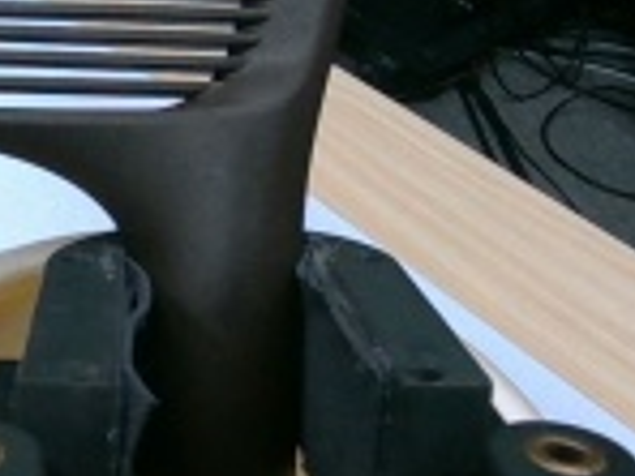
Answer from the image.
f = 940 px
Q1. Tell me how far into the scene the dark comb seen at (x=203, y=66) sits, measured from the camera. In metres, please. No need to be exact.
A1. 0.10

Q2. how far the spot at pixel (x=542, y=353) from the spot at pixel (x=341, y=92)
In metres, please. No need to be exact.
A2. 0.15

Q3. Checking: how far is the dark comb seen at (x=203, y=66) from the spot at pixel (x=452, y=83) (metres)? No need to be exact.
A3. 1.65

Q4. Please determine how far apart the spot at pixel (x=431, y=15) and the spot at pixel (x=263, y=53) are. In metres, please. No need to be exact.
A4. 1.52

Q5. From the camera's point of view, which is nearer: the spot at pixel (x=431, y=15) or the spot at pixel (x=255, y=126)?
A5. spot at pixel (x=255, y=126)

